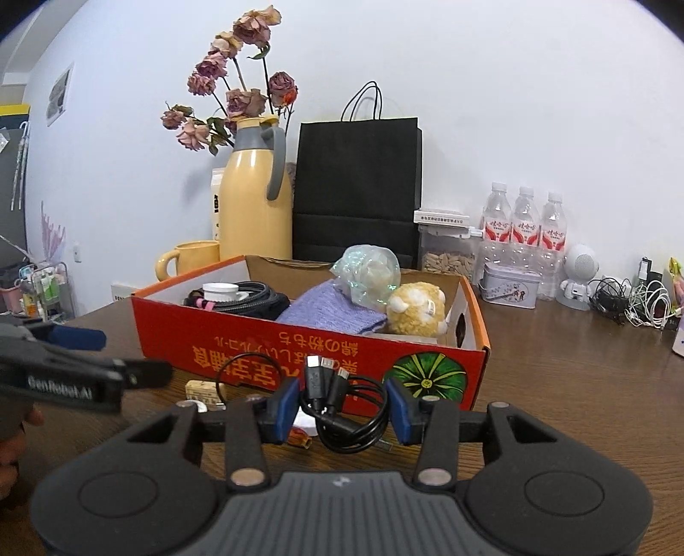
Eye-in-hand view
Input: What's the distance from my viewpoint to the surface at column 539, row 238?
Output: 54.4 cm
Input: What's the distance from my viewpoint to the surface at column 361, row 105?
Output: 62.1 cm
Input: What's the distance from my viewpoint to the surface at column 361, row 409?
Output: 23.2 cm
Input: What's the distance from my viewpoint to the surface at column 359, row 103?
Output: 62.0 cm
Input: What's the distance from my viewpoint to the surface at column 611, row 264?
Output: 53.0 cm
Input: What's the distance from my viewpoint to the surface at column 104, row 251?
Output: 108.9 cm
